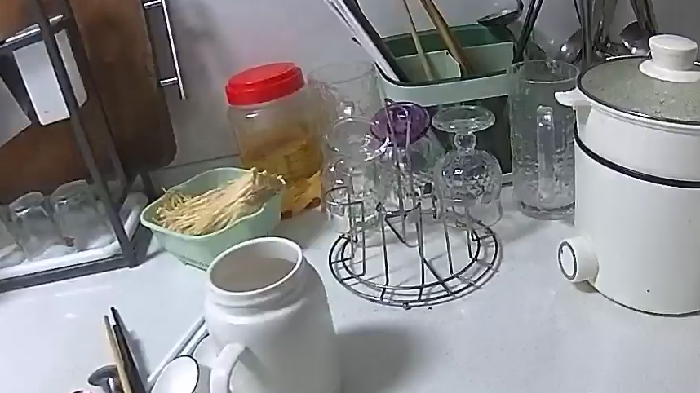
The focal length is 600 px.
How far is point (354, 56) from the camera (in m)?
0.706
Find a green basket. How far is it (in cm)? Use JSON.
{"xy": [192, 248], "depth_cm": 61.2}
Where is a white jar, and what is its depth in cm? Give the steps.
Pixel: (274, 373)
Endpoints: (212, 338), (334, 328)
Size in the image = √((334 - 212)² + (338 - 328)²) = 122 px
Physical size ≈ 8.6 cm
Distance = focal length · physical size / size in the image = 600 · 8.6 / 122 = 42.3 cm
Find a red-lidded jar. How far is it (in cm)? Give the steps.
Pixel: (274, 112)
Endpoints: (258, 66), (306, 208)
Size in the image = √((306 - 258)² + (208 - 66)²) = 150 px
Physical size ≈ 17.7 cm
Distance = focal length · physical size / size in the image = 600 · 17.7 / 150 = 70.8 cm
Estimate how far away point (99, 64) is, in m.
0.678
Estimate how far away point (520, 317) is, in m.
0.486
